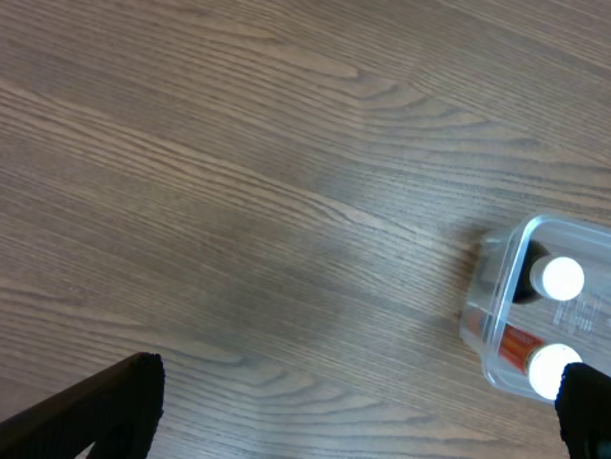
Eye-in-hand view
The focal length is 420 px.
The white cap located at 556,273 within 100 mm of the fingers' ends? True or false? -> false
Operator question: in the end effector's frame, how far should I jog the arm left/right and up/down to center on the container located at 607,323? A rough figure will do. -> You'd move 244 mm right and 187 mm down.
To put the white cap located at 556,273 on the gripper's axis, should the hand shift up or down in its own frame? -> Shift down.
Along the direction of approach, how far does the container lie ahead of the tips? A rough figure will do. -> It's 252 mm.
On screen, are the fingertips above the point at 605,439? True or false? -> True.
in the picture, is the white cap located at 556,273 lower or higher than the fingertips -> In the picture, the white cap located at 556,273 appears higher than the fingertips.
